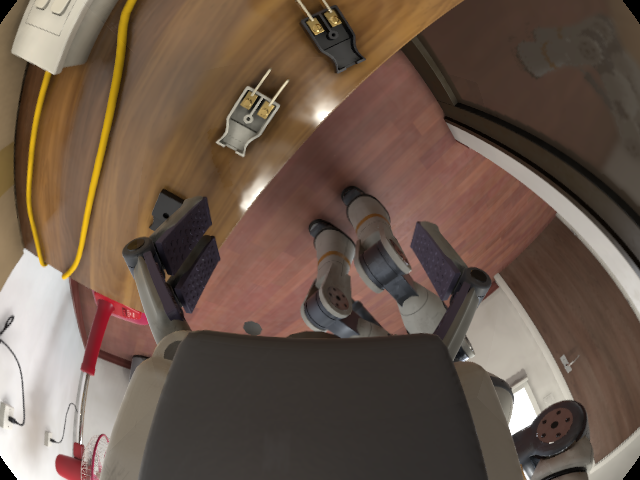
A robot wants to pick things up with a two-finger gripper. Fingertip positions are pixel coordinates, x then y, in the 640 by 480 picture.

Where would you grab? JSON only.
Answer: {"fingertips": [[222, 94], [282, 129]]}

